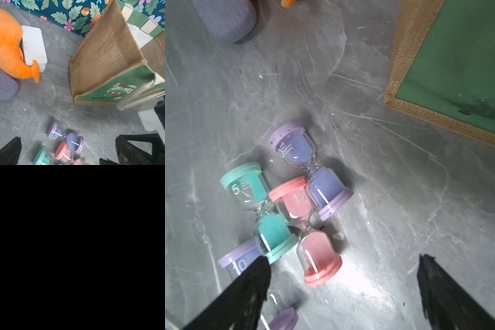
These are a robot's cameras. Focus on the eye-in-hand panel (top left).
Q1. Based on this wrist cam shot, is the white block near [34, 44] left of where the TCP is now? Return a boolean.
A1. True

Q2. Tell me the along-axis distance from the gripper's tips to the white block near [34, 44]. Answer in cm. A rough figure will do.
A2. About 27 cm

